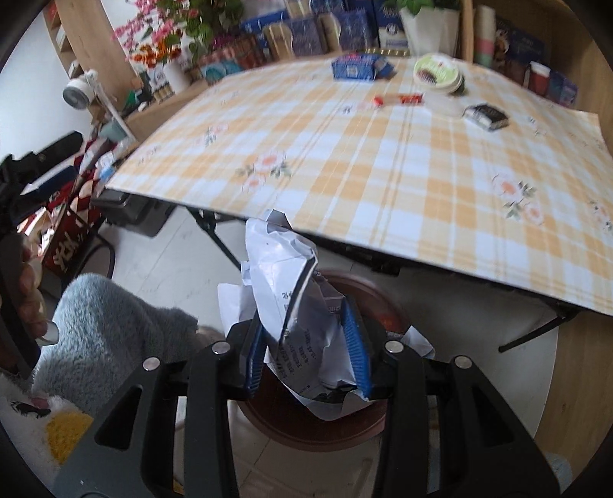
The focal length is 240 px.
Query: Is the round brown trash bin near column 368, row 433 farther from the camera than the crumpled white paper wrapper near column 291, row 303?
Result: yes
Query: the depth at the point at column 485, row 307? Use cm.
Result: ~52.1 centimetres
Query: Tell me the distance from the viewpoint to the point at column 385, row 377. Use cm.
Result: ~6.4 centimetres
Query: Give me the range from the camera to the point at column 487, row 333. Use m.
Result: ~0.472 metres
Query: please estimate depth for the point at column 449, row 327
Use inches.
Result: ~20.8 inches
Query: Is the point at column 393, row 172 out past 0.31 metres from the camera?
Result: no
